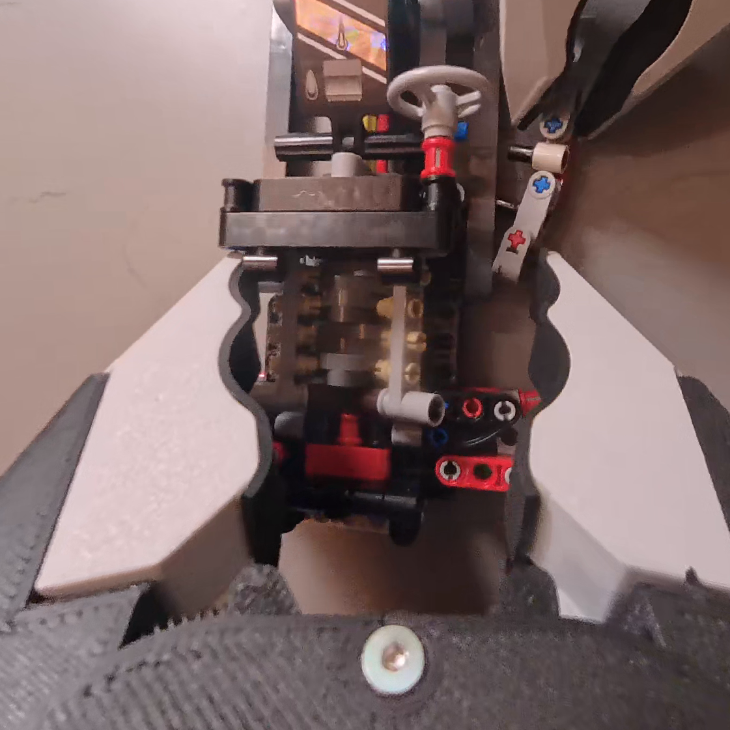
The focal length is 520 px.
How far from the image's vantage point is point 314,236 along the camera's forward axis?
114 millimetres

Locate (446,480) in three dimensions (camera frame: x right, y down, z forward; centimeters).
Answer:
(2.1, 2.8, 13.6)

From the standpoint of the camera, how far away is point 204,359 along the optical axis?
0.10 meters

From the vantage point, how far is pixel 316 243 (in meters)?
0.11

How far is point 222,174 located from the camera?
17.6 cm

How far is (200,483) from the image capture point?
0.08 metres

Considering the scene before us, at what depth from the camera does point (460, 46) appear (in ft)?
0.45

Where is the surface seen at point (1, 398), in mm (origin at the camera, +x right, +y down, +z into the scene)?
(-130, 9, 201)

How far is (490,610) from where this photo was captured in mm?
162

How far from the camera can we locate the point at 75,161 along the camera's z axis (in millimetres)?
190

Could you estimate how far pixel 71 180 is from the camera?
0.19 metres

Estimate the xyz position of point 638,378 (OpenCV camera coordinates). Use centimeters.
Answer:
(4.7, 0.2, 8.8)

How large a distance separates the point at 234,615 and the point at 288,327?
8.1 cm
